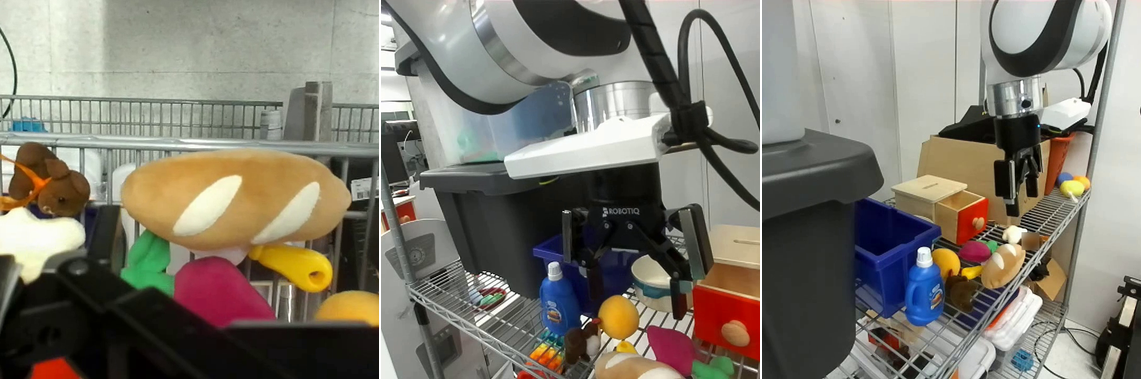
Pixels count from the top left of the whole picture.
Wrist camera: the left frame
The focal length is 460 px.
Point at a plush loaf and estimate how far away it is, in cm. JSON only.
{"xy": [235, 197], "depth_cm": 26.3}
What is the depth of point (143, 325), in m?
0.09
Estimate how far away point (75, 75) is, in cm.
102.3
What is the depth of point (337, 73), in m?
1.00
